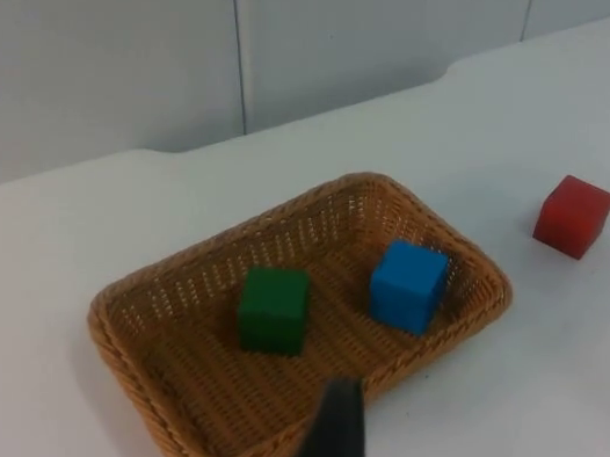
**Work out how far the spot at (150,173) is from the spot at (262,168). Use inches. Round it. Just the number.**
5

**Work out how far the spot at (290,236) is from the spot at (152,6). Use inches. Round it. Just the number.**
10

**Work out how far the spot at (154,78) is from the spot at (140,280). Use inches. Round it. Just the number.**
10

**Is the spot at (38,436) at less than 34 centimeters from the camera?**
Nope.

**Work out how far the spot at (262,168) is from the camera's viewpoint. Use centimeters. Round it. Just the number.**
76

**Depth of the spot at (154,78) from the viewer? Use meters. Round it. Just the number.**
0.73

